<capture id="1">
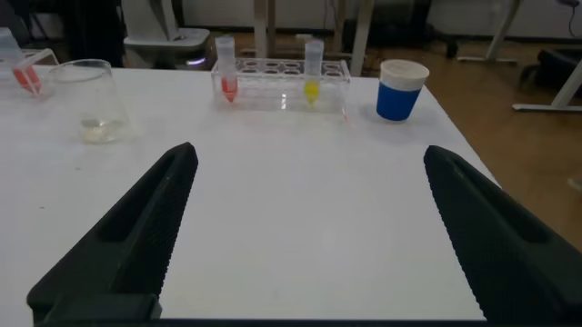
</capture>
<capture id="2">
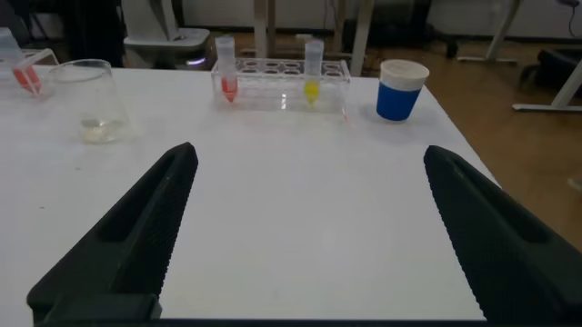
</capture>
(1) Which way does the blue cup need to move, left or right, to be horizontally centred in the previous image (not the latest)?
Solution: left
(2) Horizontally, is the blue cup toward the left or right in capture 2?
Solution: right
